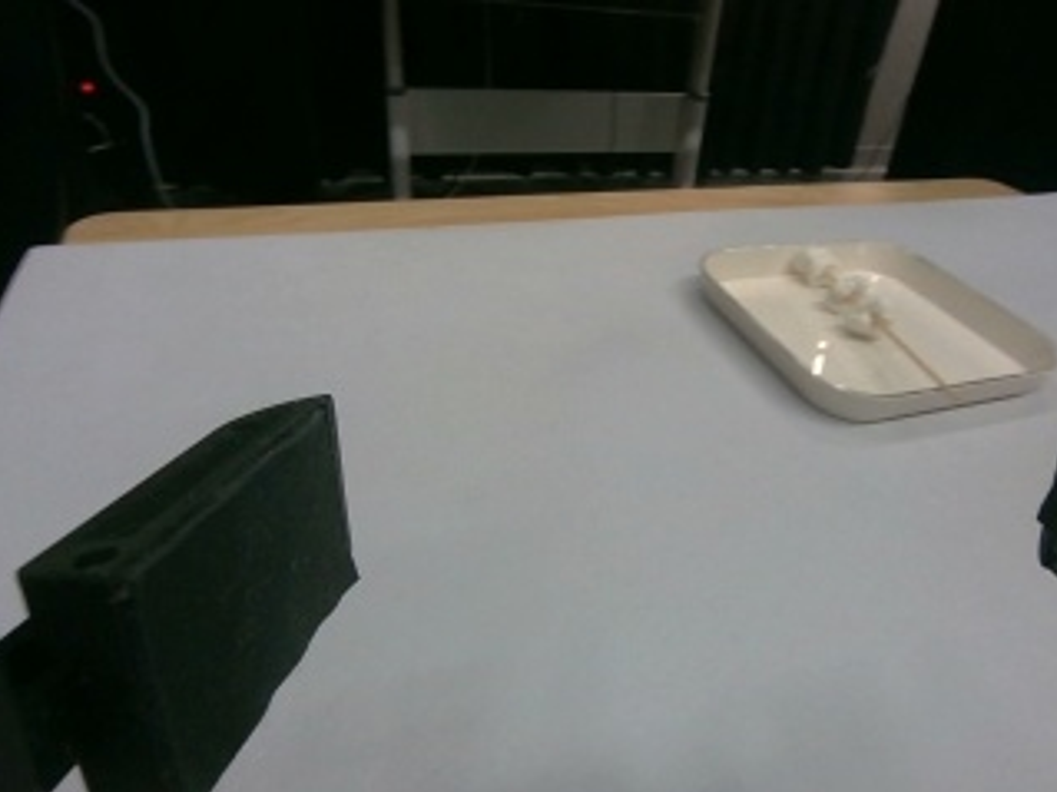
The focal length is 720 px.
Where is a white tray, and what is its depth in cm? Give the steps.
Pixel: (959, 356)
Edges: (743, 331), (1042, 331)
Span in pixels = 1042 − 743 = 299 px
Real span ≈ 16.2 cm
Depth = focal length × real span ÷ span in pixels = 720 × 16.2 ÷ 299 = 39.0 cm
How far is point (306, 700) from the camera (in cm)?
18.8
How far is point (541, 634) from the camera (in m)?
0.21
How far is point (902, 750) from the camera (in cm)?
19.5
